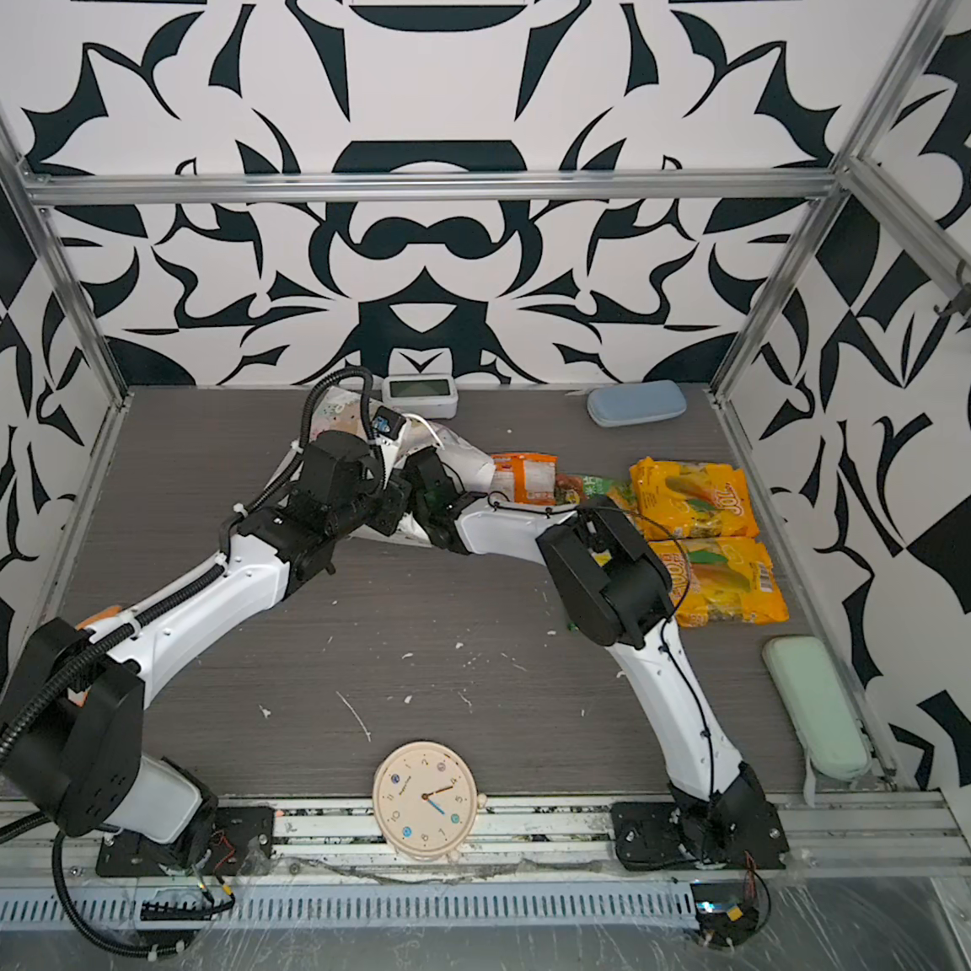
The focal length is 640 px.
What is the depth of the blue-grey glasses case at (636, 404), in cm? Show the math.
True size ≈ 18.6 cm
Opposite edges: (586, 407), (685, 400)
Size in pixels = √((685 - 586)² + (407 - 400)²) = 99 px
Distance from the camera = focal length × true size / size in pixels = 640 × 18.6 / 99 = 120.2 cm
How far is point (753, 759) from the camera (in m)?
0.671
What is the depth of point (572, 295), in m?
1.133
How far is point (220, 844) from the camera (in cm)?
74.6
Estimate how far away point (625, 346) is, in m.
1.213
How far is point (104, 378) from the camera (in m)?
1.223
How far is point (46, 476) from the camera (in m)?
1.027
